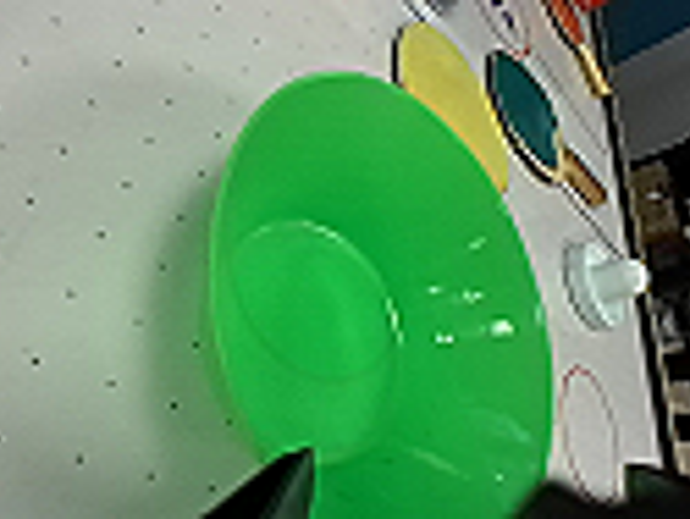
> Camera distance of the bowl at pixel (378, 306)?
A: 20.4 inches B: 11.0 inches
B
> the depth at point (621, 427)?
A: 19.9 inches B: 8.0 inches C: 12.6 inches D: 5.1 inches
A
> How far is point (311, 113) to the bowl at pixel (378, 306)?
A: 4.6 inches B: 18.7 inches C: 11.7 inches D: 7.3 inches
A
